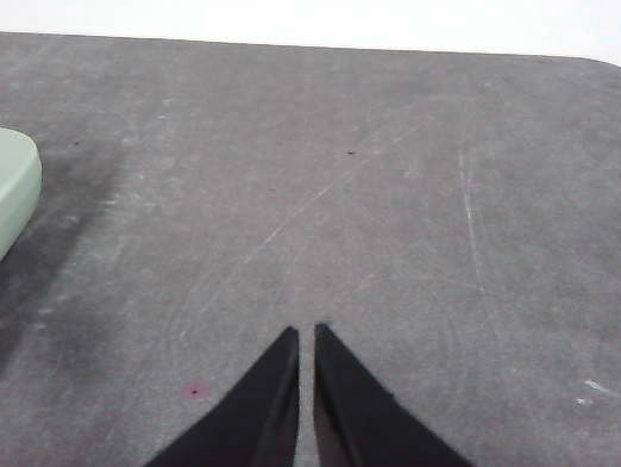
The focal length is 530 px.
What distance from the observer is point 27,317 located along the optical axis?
0.278 meters

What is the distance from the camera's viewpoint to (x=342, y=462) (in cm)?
8.7

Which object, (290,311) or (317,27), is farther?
(317,27)

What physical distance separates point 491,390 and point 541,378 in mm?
28

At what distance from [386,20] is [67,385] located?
0.574 m

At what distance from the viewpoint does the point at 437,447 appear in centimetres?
7.5

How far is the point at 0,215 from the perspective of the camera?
0.270 meters

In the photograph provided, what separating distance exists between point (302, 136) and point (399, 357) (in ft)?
0.816

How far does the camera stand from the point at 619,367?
277mm

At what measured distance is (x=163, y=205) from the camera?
0.368 meters

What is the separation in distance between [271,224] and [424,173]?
14.2 centimetres

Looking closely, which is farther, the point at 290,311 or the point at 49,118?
the point at 49,118

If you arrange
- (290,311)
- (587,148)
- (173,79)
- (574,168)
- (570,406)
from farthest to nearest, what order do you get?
(173,79) → (587,148) → (574,168) → (290,311) → (570,406)

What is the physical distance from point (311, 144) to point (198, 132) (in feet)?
0.324

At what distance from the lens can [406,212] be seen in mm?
379

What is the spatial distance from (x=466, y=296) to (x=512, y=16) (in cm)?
49.3

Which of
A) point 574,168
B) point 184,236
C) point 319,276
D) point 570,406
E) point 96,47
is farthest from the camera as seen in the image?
point 96,47

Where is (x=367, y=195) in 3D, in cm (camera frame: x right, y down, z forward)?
(4.2, -2.8, 39.4)

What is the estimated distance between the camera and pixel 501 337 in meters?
0.289

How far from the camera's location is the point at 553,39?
26.83 inches

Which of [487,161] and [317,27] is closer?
[487,161]

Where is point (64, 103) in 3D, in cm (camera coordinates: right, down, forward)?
(-22.8, -12.1, 49.4)

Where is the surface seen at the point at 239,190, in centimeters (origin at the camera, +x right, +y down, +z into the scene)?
(-5.2, -3.2, 39.1)
